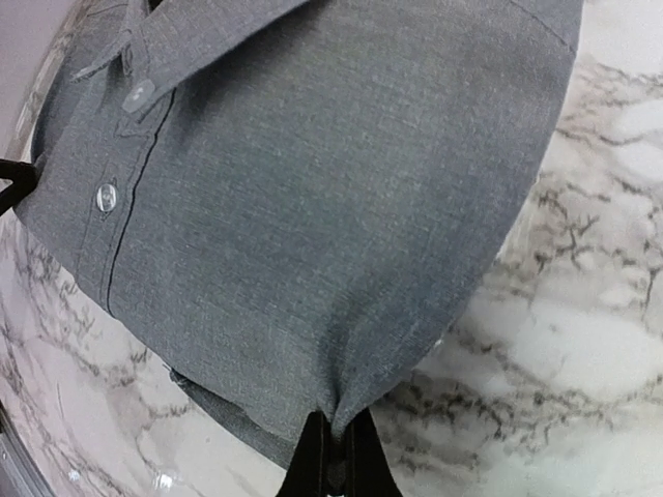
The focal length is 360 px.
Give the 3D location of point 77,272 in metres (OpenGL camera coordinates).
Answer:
(-0.117, -0.013, -0.143)

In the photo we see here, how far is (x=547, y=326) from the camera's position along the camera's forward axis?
0.303 ft

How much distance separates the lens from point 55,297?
19.9 centimetres

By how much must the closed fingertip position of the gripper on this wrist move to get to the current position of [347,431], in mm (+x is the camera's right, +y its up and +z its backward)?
(5, 5, 12)

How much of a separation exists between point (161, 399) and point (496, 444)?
14.4cm

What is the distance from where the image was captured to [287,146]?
10.9 cm

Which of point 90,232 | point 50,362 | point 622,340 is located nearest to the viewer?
point 622,340

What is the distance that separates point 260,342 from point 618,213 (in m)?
0.121

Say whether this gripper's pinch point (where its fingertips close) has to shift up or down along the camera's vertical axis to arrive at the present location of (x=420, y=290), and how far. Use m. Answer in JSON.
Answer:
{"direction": "up", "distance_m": 0.040}

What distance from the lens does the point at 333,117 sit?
0.346ft

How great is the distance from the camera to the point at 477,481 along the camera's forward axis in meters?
0.093

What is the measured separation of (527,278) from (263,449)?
0.110 metres

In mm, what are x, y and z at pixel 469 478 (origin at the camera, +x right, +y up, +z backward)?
(49, -78, -95)

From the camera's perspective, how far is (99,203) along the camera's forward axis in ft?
0.463

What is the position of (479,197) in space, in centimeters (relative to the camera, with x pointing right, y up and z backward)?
(4.5, 1.4, -9.5)

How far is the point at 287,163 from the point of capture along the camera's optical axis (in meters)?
0.109

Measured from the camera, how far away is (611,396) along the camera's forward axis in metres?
0.080

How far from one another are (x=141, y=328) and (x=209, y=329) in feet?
0.115

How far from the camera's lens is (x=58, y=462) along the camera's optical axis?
195mm

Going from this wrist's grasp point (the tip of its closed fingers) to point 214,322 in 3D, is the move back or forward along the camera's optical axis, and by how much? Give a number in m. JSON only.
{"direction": "forward", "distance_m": 0.019}

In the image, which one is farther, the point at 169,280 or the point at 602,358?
the point at 169,280

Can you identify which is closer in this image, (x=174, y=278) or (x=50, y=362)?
(x=174, y=278)

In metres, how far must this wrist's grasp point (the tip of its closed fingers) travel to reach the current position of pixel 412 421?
0.031

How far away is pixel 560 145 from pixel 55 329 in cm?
29.7

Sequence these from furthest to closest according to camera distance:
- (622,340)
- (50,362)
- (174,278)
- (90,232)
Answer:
(50,362)
(90,232)
(174,278)
(622,340)

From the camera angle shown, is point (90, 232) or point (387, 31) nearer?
point (387, 31)
